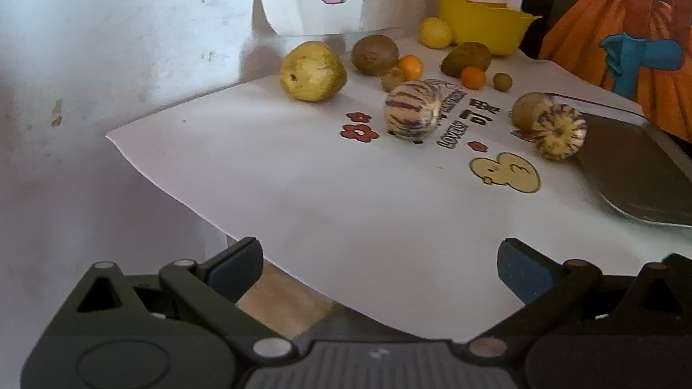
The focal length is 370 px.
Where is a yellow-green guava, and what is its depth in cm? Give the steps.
Position in the image: (311, 71)
Endpoints: (290, 96), (333, 52)
Apparent span = √((333 − 290)² + (96 − 52)²) = 62 px
Actual span ≈ 5.5 cm
Distance from the camera = focal length × actual span ÷ apparent span = 370 × 5.5 ÷ 62 = 32.8 cm
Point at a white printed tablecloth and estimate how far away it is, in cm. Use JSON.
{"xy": [327, 195], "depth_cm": 22.5}
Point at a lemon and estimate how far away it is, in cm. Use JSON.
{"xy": [435, 32], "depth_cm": 62.3}
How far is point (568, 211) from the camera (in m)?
0.254
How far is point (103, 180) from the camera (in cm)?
23.5
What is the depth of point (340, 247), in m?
0.189
